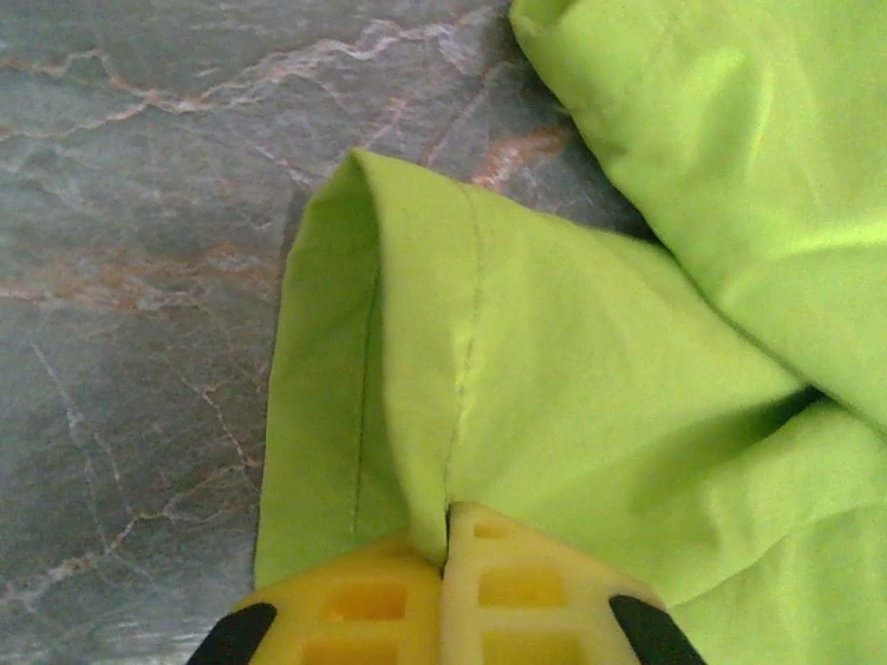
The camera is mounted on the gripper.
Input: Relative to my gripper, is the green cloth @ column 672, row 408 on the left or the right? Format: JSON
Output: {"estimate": "right"}
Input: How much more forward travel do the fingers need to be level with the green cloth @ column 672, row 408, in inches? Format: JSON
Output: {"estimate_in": 1.4}
